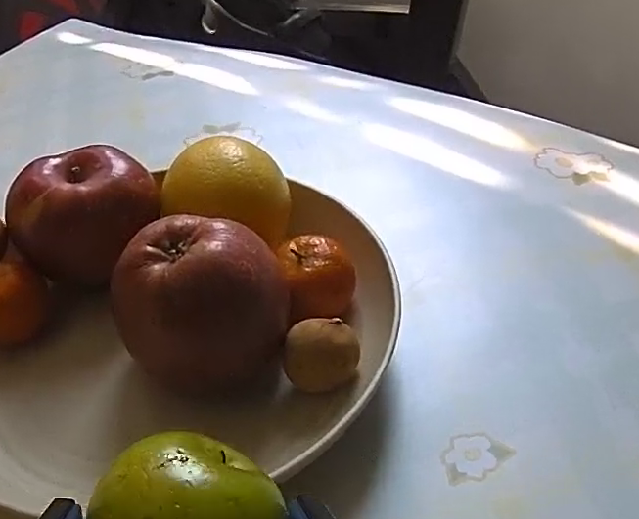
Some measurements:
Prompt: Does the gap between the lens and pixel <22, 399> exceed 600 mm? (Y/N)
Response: N

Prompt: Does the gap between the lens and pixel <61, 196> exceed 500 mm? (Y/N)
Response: N

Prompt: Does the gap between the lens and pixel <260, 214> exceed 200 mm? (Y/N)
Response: Y

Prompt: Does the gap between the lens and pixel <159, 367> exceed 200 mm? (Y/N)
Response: Y

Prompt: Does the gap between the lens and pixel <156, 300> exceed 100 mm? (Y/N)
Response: Y

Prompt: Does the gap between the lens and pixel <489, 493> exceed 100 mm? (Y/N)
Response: Y

